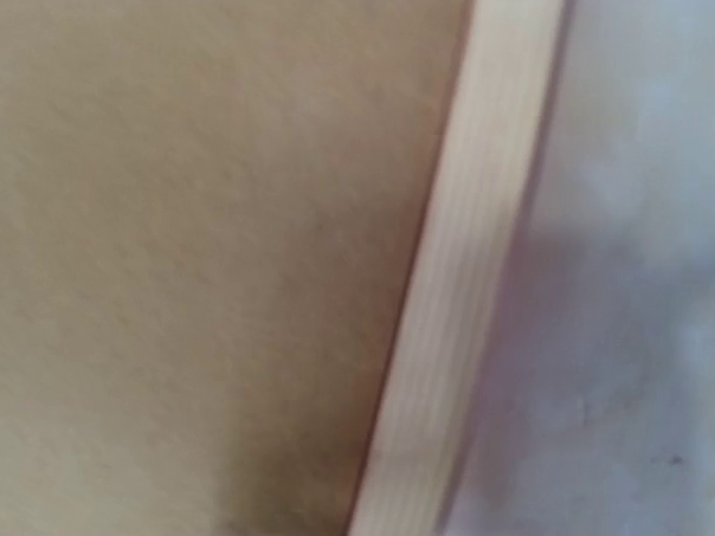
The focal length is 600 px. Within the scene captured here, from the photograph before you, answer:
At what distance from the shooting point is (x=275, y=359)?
10.5 cm

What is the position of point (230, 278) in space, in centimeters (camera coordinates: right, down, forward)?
(-2.2, 0.2, 10.5)

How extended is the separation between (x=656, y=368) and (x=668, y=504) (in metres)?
0.030

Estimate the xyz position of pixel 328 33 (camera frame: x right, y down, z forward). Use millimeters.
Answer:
(-5, -40, 99)

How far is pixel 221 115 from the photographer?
0.335 feet

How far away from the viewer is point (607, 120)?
4.16 inches

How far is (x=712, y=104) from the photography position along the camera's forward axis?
10.3 centimetres

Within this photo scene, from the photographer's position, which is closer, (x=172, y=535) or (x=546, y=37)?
(x=546, y=37)

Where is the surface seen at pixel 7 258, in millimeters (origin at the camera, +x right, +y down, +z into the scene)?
(-69, -2, 109)

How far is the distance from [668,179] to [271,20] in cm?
7.8

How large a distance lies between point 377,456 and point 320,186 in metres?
0.047

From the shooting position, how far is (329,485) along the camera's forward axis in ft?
0.350

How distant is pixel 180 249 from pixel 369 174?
36 millimetres

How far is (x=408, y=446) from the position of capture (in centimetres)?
9.9

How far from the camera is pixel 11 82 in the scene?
10.6 cm

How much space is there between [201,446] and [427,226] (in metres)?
0.058

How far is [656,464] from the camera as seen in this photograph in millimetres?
111

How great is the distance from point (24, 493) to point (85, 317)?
0.044 m

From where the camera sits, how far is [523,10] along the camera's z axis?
91mm
